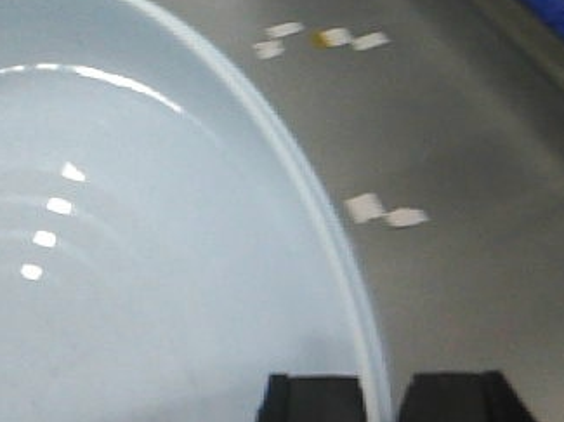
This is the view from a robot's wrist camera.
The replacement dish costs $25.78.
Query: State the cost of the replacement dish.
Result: The replacement dish costs $25.78.
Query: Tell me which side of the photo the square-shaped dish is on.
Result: The dish is round, not square; it's on the left.
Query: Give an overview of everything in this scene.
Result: A large, glossy, pale bluish-white round dish fills the left side of the view, resting over a dull grey surface with bright reflections on it. Two dark gripper fingers show at the bottom edge, one on each side of the dish's rim. A patch of blue is visible in the top right corner.
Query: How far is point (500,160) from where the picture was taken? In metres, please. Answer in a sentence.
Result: Point (500,160) sits about 1.62 m away.
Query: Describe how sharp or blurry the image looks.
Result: The image is rather soft and blurry overall.
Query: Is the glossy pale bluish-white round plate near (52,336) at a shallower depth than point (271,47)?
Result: Yes.
